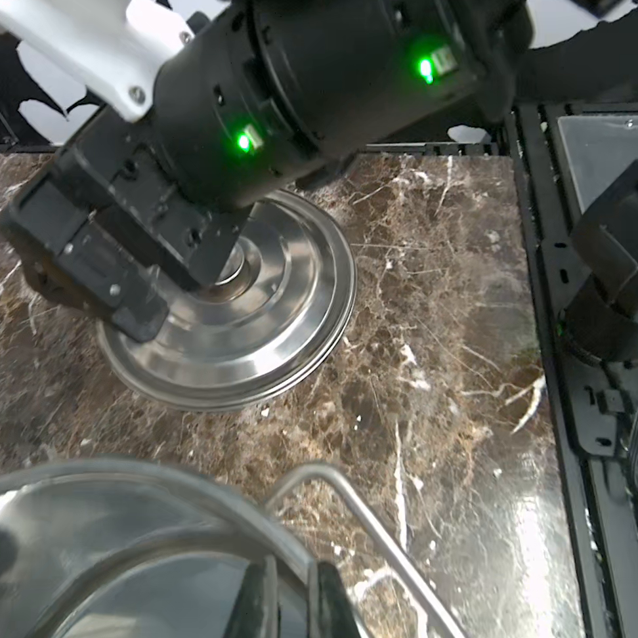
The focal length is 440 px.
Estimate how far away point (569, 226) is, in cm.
44.7
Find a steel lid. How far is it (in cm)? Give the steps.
Location: (249, 333)
Opposite edges: (145, 394), (345, 241)
Size in pixels = √((345 - 145)² + (394 - 241)²) = 252 px
Actual size ≈ 24.3 cm
Distance = focal length · actual size / size in pixels = 440 · 24.3 / 252 = 42.4 cm
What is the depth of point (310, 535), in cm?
32.3
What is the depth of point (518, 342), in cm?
38.5
